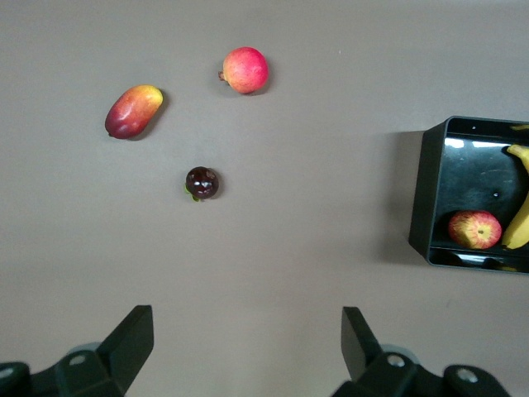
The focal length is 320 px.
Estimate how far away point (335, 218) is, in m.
0.622
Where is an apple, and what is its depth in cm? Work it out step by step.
Position in the image: (474, 229)
Endpoints: (475, 210), (475, 248)
Size in the image = 248 - 210 = 38 px
True size ≈ 6.6 cm
Depth = focal length × true size / size in the image = 320 × 6.6 / 38 = 55.6 cm
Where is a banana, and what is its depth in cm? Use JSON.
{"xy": [515, 237], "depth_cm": 58.1}
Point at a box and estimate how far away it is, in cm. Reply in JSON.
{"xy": [467, 169], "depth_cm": 60.0}
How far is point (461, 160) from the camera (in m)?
0.598
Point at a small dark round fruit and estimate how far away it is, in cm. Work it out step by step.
Position in the image: (201, 181)
Endpoints: (186, 182), (218, 182)
Size in the image = 218 - 186 = 32 px
True size ≈ 5.8 cm
Depth = focal length × true size / size in the image = 320 × 5.8 / 32 = 58.0 cm
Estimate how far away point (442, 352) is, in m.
0.639
